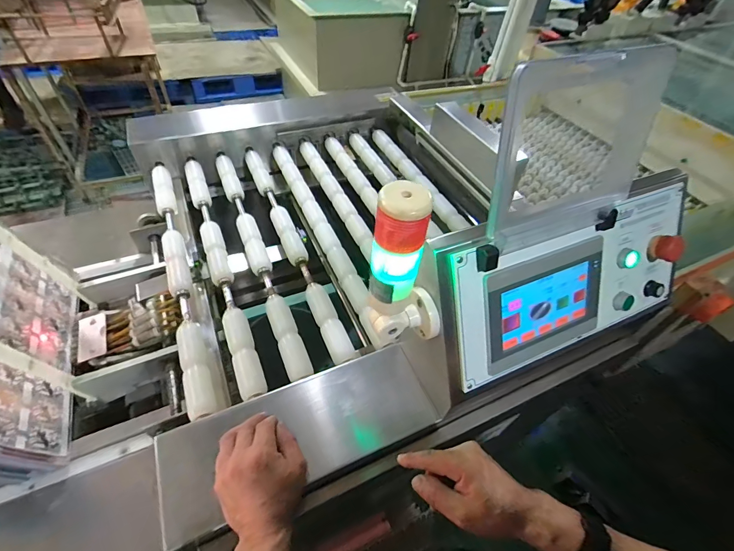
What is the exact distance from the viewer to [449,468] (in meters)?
0.384

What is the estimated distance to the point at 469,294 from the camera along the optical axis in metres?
0.440

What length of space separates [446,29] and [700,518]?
286.1cm

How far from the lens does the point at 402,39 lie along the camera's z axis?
2430 mm

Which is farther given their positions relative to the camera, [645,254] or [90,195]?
[90,195]

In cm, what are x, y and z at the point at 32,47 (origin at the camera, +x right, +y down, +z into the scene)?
(-160.4, -109.2, 175.7)

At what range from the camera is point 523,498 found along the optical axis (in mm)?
379

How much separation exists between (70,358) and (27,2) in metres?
2.164

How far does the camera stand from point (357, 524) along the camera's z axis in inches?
42.15

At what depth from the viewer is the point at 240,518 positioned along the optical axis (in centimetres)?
40.7

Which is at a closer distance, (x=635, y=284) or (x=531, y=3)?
(x=635, y=284)

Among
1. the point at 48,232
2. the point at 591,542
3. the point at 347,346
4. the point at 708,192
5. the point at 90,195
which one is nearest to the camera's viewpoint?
the point at 591,542

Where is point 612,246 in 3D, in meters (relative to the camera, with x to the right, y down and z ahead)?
(0.357, -0.042, 0.525)

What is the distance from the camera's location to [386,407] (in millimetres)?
712

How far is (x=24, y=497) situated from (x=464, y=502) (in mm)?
821

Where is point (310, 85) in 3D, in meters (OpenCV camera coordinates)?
(-0.371, -1.240, 2.383)

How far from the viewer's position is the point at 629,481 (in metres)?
1.504

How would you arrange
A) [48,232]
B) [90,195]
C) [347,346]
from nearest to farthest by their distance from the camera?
[347,346] < [48,232] < [90,195]

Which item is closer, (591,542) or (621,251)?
(591,542)

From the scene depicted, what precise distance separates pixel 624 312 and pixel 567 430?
1221 mm

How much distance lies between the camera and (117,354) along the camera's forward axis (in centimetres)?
83.2

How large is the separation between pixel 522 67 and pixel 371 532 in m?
1.217

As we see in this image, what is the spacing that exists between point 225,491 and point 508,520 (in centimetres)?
31.0
